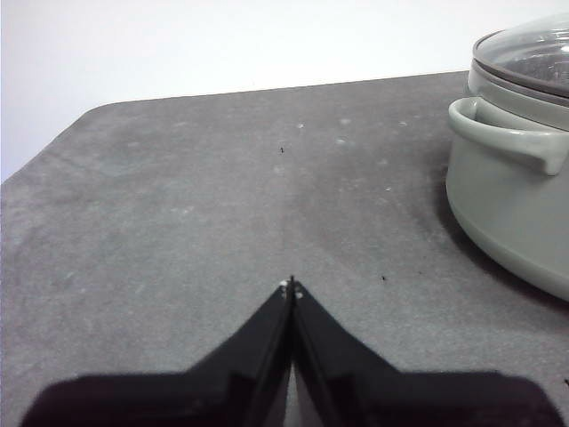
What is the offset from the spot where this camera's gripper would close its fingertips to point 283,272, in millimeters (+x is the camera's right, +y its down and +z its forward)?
(-6, 20, 187)

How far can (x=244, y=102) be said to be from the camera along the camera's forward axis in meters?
0.694

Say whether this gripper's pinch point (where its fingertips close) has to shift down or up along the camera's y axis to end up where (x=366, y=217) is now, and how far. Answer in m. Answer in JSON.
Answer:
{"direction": "up", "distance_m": 0.024}

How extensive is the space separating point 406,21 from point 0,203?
0.664m

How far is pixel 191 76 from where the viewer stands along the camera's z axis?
0.735 metres

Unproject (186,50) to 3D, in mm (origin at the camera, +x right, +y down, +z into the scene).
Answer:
(-184, -288, 712)

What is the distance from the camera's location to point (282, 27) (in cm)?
69.9

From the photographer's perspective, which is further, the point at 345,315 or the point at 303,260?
the point at 303,260

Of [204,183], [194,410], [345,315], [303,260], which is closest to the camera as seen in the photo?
[194,410]

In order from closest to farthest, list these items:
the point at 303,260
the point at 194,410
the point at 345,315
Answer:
the point at 194,410, the point at 345,315, the point at 303,260

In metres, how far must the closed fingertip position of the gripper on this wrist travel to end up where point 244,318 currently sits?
0.160

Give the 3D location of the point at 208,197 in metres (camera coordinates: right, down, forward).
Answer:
(-0.088, -0.018, 0.431)

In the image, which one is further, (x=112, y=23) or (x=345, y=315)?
(x=112, y=23)

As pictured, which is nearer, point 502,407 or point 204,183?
point 502,407

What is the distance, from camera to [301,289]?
0.400 ft

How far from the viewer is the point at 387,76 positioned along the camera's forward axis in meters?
0.746

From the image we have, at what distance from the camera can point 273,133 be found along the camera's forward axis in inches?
22.22

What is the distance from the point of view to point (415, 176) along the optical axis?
0.430m

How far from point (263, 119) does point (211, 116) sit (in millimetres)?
94

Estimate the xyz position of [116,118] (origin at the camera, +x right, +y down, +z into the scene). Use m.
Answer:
(-0.293, -0.160, 0.682)

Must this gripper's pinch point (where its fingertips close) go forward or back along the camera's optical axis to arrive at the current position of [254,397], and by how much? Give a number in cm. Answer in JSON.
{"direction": "back", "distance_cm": 6.0}

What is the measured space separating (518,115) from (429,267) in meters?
0.127

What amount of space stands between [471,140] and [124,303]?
26.3 cm

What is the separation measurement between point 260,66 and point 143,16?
0.209 meters

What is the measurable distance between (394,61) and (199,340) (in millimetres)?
637

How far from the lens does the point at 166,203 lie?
0.428 metres

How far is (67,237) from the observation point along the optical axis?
39.0 centimetres
